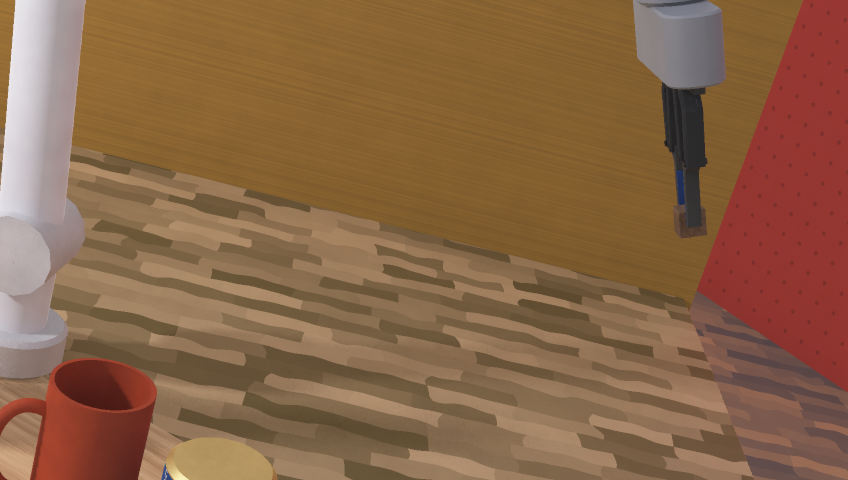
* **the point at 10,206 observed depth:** 1.17 m
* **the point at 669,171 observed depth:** 1.73 m
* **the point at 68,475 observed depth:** 1.00 m
